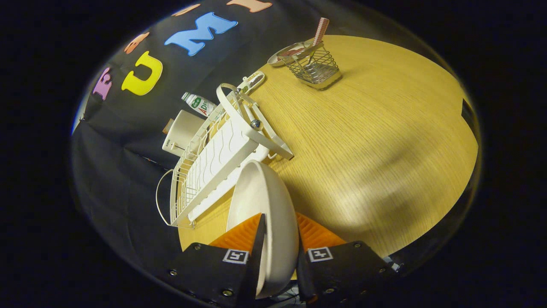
Estimate the camera's range to the spot at (x=173, y=224).
A: 429 mm
B: 272 mm
Answer: B
Estimate the camera's range to the spot at (x=361, y=222).
A: 114 mm
B: 232 mm
Answer: A
Estimate the camera's range to the spot at (x=304, y=155).
A: 103 mm
B: 201 mm
Answer: B
